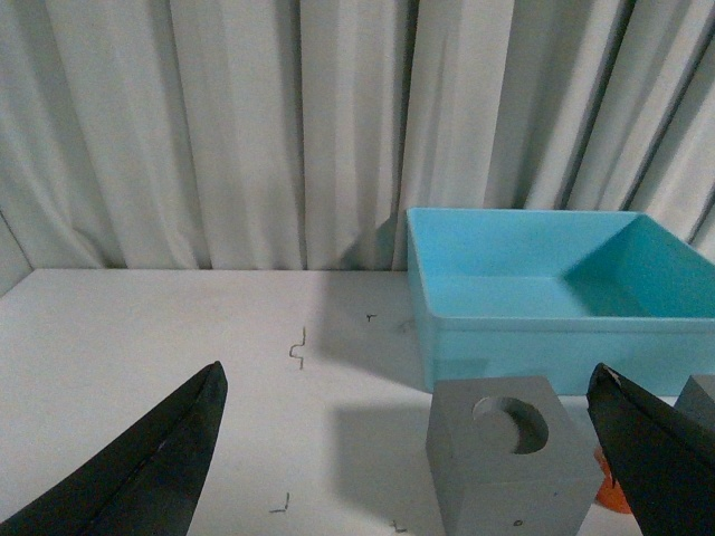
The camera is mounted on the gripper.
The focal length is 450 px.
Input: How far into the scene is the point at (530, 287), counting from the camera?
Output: About 0.606 metres.
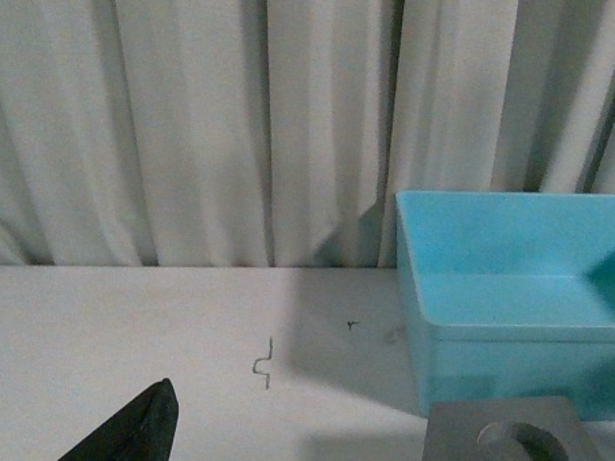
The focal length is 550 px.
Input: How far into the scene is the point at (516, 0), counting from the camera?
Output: About 0.481 metres.
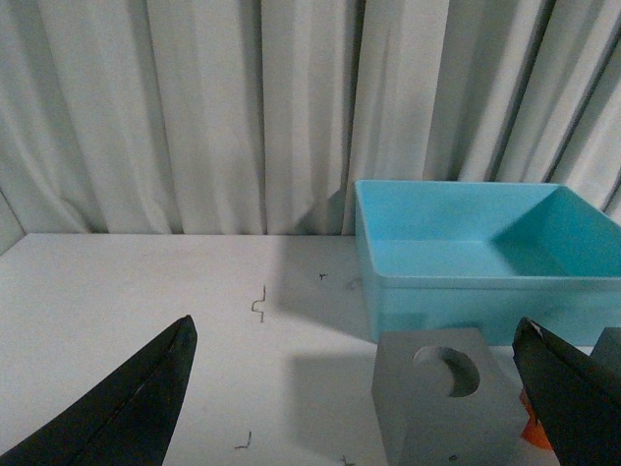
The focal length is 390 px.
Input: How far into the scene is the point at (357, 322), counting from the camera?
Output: About 0.471 metres.
